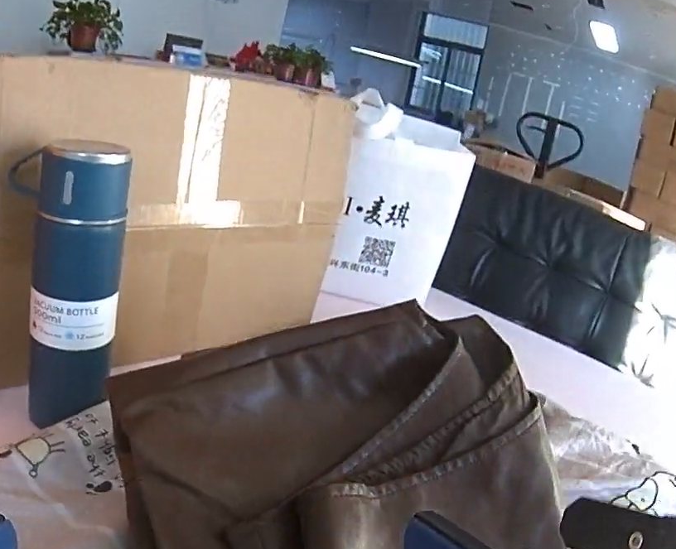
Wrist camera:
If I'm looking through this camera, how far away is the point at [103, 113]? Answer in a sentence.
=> Along the camera's viewing axis, the point at [103, 113] is 18.0 inches out.
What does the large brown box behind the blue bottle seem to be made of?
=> It seems to be made of cardboard.
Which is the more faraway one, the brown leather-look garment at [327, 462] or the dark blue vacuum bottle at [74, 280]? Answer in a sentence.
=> Out of the brown leather-look garment at [327, 462] and the dark blue vacuum bottle at [74, 280], the one further from the camera is the dark blue vacuum bottle.
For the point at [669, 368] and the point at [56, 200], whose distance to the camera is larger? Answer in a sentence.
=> Of the point at [669, 368] and the point at [56, 200], the one with the larger depth is the point at [669, 368].
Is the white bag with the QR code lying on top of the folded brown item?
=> No, the white bag is standing upright behind it.
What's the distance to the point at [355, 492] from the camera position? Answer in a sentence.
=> In this image, the depth of the point at [355, 492] is roughly 12.4 inches.
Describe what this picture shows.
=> A folded brown leather-look garment lies on a table with a blue vacuum bottle, a large cardboard box and a white bag behind it, in a room with potted plants, a black tufted seat back and more boxes.
